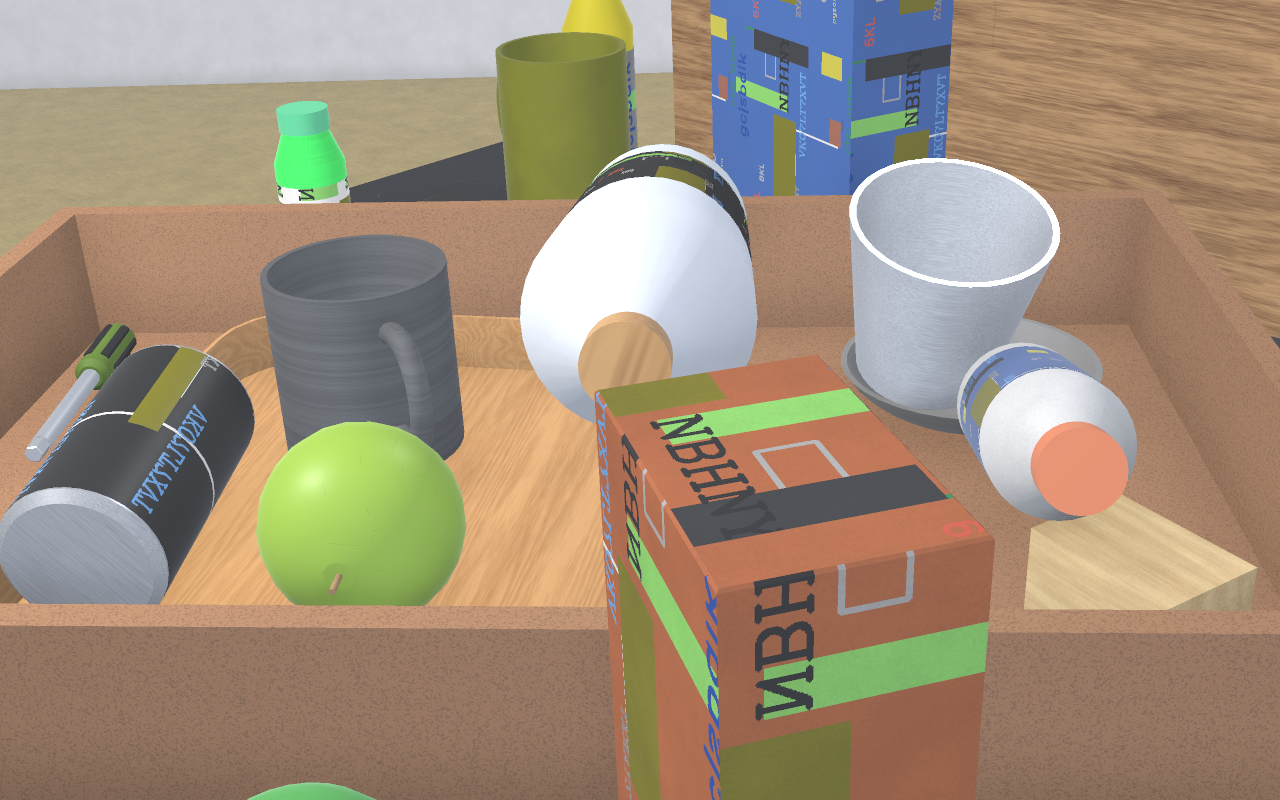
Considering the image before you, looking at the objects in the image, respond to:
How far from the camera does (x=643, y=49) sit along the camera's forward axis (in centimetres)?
377.3

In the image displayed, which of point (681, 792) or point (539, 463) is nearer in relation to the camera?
point (681, 792)

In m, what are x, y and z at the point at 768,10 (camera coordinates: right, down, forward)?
(0.073, -0.222, 0.853)

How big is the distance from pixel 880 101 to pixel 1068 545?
13.86 inches

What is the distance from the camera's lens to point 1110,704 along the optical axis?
1.490 feet

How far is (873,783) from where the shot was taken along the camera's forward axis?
331mm

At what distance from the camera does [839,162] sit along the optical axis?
82.6cm

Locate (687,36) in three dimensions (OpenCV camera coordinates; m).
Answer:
(0.041, -0.311, 1.280)

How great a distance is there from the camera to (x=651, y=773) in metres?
0.39

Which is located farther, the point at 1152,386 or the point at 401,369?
the point at 1152,386

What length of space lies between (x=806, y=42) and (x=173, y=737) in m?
0.52

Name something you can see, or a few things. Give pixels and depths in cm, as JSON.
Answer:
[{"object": "bottle", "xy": [642, 279], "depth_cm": 50.8}, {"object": "mug", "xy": [365, 338], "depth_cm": 65.1}]

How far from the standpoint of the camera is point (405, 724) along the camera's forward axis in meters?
0.48

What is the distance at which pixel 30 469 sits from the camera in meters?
0.71

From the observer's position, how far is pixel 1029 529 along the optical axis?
630mm

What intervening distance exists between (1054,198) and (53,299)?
534mm

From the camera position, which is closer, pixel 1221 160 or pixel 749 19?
pixel 749 19
